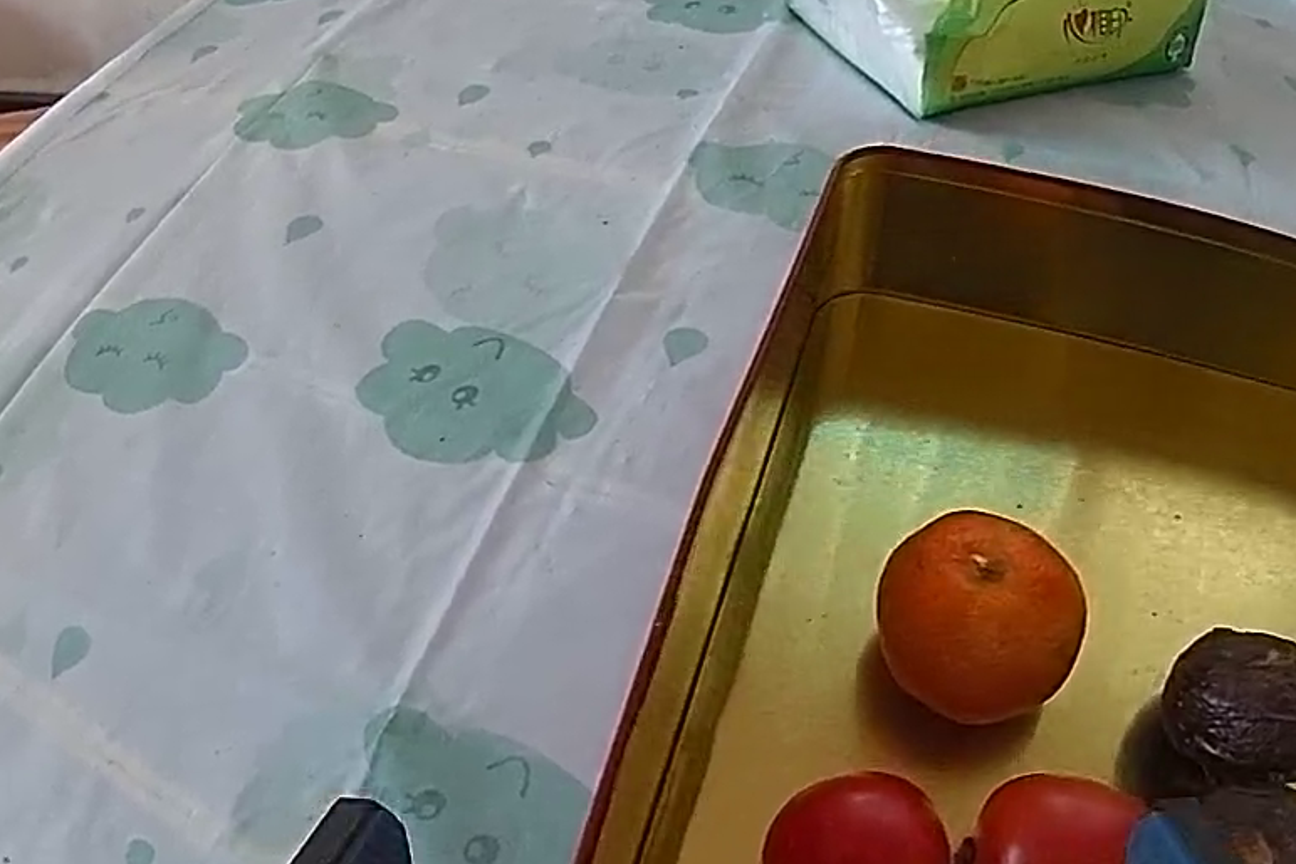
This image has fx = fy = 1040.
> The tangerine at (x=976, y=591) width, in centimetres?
4.0 centimetres.
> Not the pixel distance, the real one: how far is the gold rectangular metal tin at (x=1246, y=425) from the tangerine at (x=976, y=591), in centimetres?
11.8 centimetres.
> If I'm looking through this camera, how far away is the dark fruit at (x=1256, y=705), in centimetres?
17.7 centimetres.
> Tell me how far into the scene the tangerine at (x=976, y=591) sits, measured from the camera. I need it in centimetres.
18.3 centimetres.
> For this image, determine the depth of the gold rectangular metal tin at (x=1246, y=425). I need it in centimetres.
25.2 centimetres.
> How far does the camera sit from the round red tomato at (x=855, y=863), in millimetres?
161 millimetres.
